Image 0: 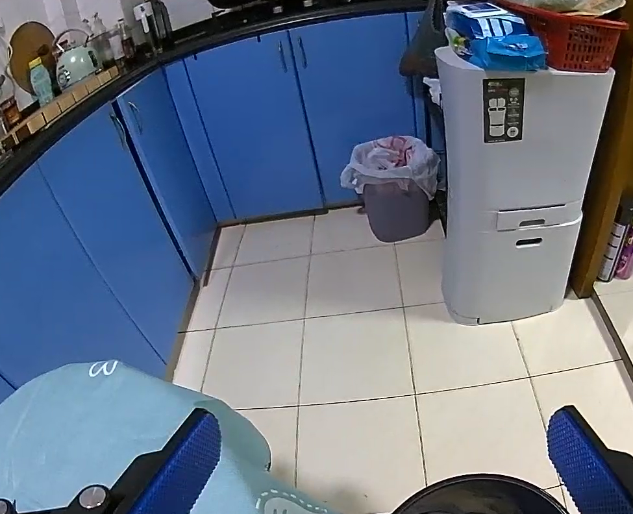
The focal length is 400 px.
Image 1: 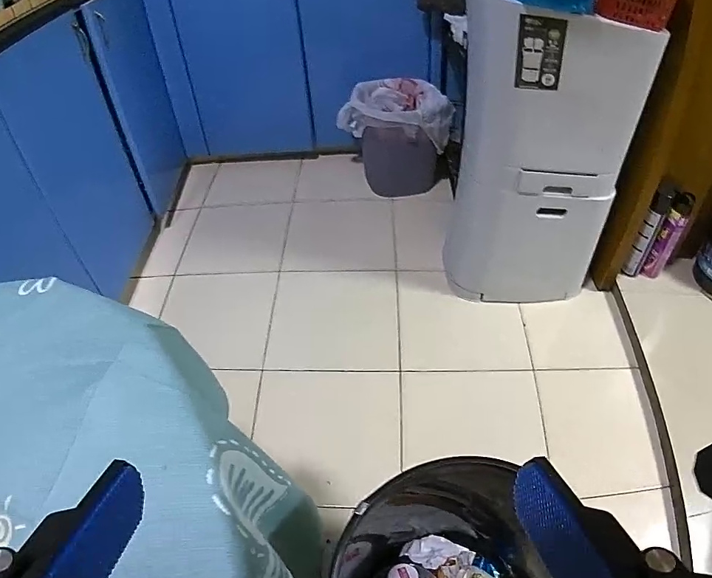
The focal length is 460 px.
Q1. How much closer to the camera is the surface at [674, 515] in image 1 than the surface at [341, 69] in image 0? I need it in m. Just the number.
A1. 0.541

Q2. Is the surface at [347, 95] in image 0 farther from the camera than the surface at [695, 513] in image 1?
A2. Yes.

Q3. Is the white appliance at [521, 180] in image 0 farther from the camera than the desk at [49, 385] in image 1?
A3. Yes.

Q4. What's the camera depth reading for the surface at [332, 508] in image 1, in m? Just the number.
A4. 0.750

